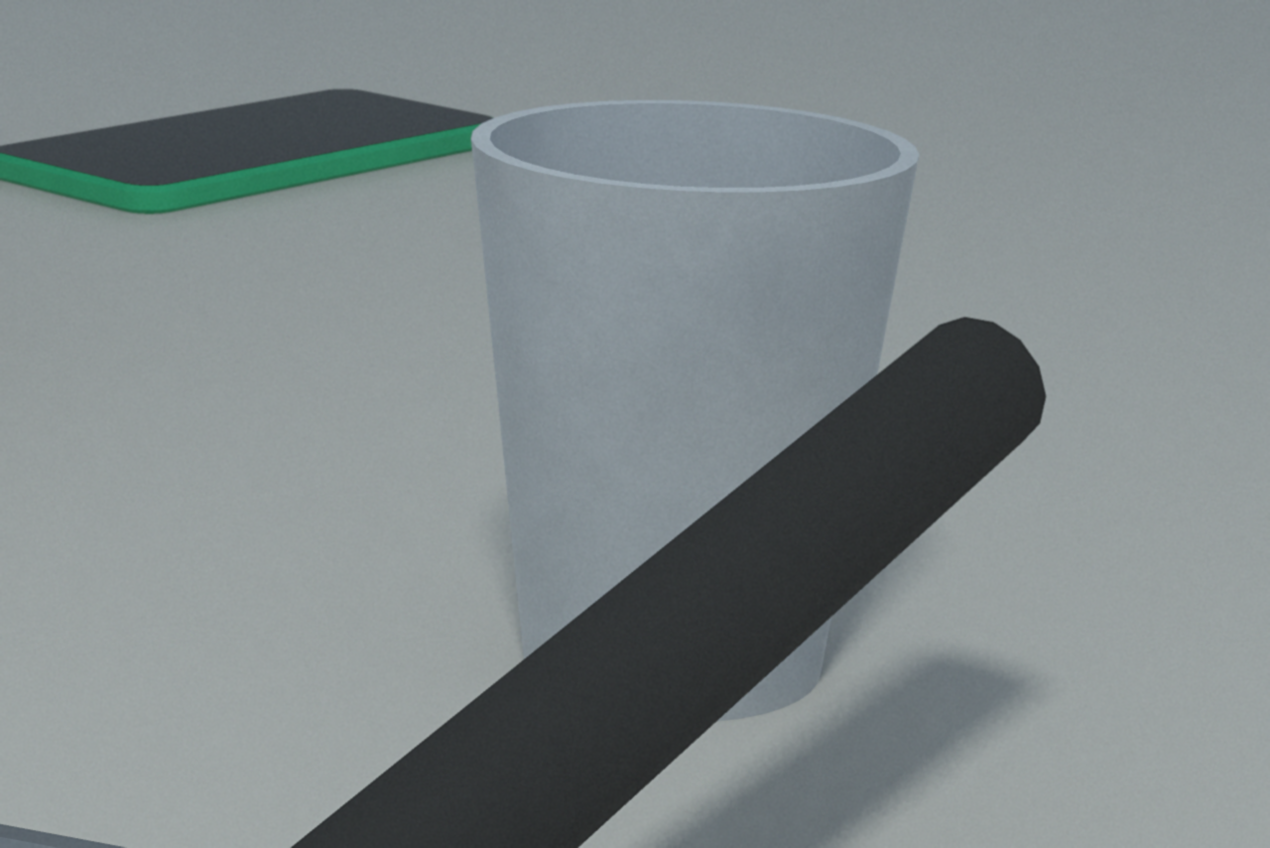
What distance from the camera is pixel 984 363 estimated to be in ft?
1.391

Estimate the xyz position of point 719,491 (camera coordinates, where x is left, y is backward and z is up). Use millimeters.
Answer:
(-13, -458, -11)

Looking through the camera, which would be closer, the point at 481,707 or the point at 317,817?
the point at 481,707

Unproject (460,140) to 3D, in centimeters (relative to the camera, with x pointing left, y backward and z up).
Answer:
(5.4, -89.6, 8.8)

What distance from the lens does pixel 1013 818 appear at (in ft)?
1.456

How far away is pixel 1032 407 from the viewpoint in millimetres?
429

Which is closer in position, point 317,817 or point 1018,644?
point 317,817

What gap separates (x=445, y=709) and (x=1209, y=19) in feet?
2.679

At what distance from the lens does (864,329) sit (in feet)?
1.517

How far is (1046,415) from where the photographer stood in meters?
0.651

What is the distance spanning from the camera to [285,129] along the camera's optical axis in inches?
34.79

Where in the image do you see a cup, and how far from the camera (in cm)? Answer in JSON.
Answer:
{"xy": [673, 323], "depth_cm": 44.6}

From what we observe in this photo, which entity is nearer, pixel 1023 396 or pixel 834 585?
pixel 834 585

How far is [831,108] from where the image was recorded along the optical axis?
99.3cm

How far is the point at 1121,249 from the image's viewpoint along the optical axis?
31.81 inches

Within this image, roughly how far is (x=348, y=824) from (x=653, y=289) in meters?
0.142

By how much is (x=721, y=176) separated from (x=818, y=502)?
0.426 feet

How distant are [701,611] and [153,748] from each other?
12.8cm
